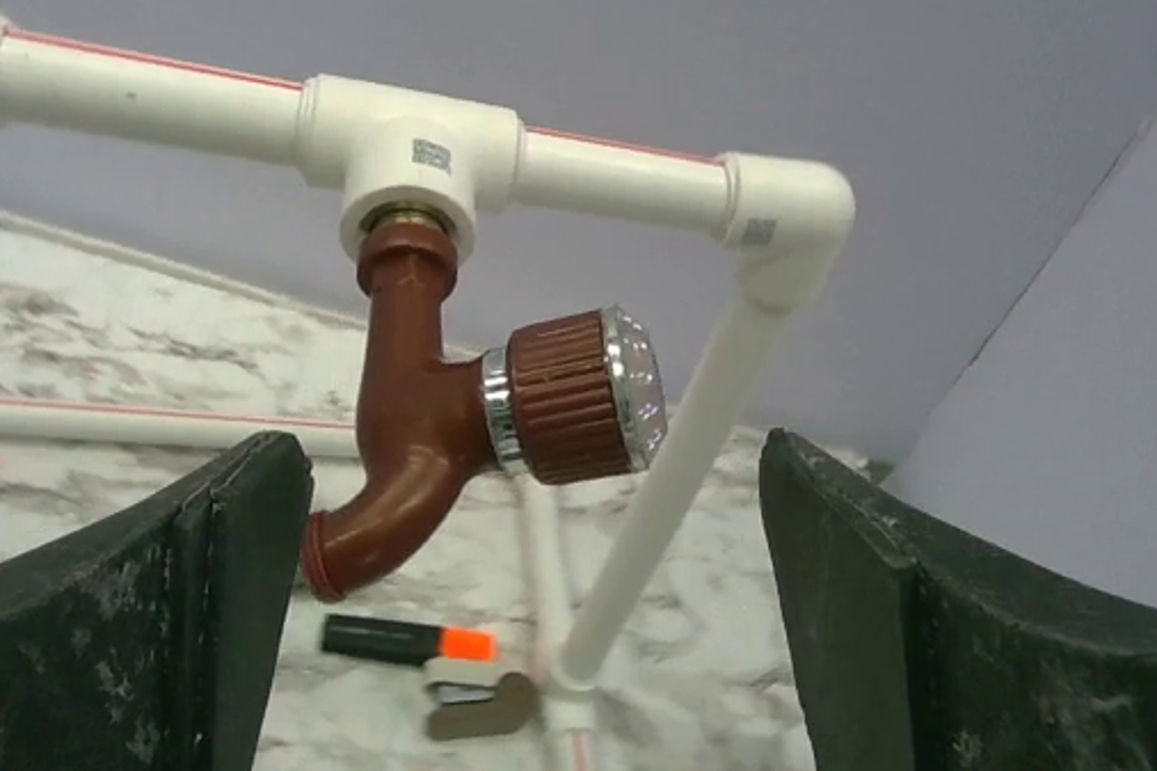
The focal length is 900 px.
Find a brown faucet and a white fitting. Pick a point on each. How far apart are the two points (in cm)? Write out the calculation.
Brown faucet: pixel (545, 403), depth ≈ 19.4 cm
White fitting: pixel (794, 209), depth ≈ 29.5 cm
Difference in the image plane ≈ 9.8 cm
Depth difference = 29.5 − 19.4 = 10.1 cm
Distance = √(difference in the image plane² + depth difference²) = √(9.8² + 10.1²) = 14.1 cm
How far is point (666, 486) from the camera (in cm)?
41.8
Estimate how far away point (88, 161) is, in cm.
71.3
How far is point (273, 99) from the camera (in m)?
0.256
